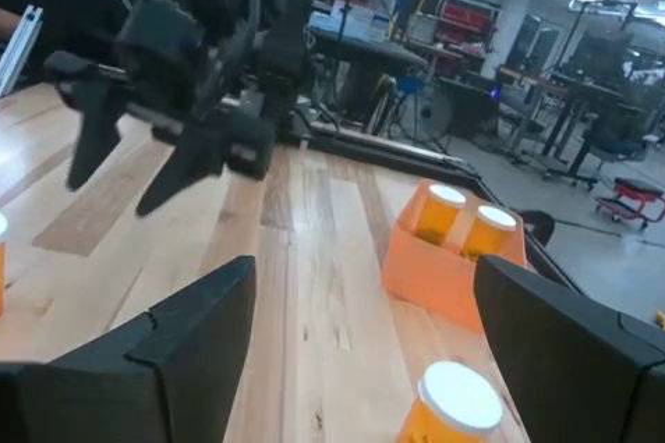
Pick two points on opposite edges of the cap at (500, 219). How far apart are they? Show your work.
Real size ≈ 4.4 cm
Edges: (478, 208), (514, 226)
Size in the image = sqrt((514 - 478)^2 + (226 - 208)^2) = 40 px
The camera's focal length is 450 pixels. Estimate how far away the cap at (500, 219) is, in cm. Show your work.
Depth = focal length * real size / size in the image = 450 * 4.4 / 40 = 49.5 cm
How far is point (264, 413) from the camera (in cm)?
28.3
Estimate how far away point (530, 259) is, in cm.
60.4
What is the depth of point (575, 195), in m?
4.473
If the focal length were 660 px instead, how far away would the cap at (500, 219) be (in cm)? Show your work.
Depth = focal length * real size / size in the image = 660 * 4.4 / 40 = 72.6 cm
